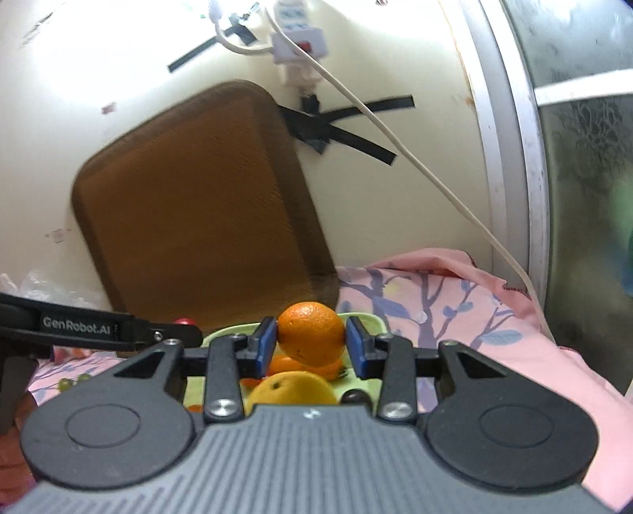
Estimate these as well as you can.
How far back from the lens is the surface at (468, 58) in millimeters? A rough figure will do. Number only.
315

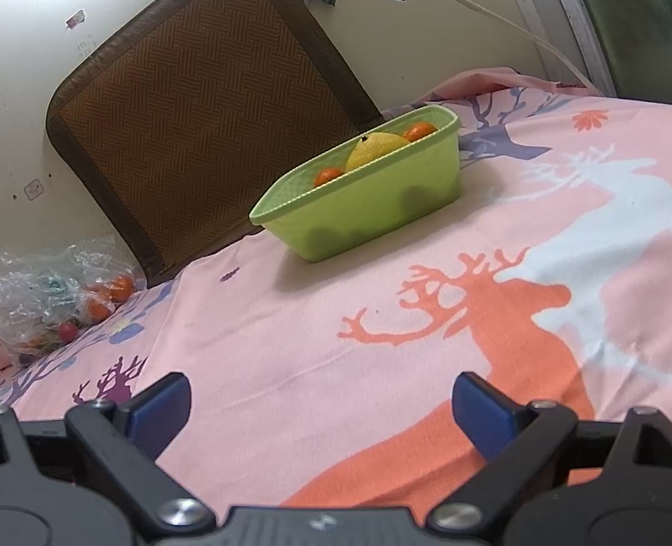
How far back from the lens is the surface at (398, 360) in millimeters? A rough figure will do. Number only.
205

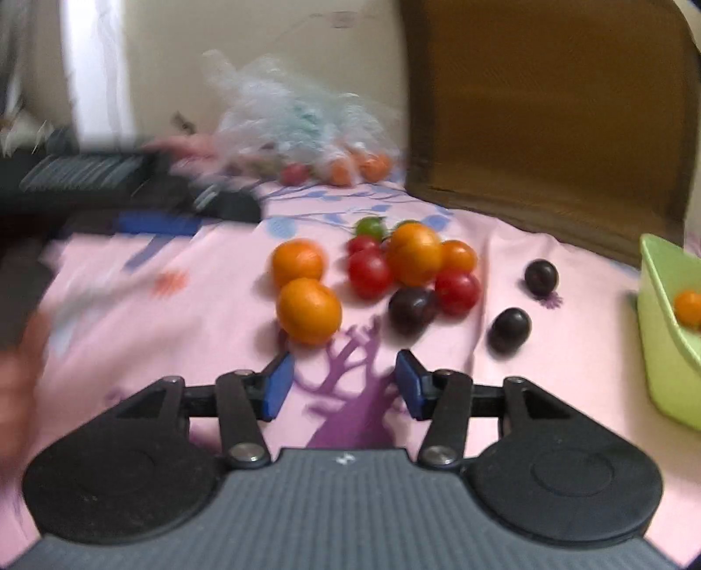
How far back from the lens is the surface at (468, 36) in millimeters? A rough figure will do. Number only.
265

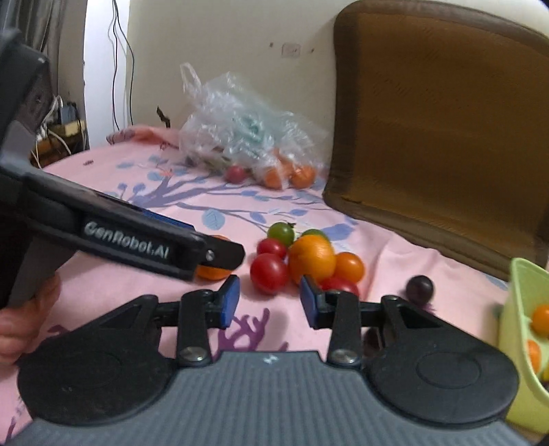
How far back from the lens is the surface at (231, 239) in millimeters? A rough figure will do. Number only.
245

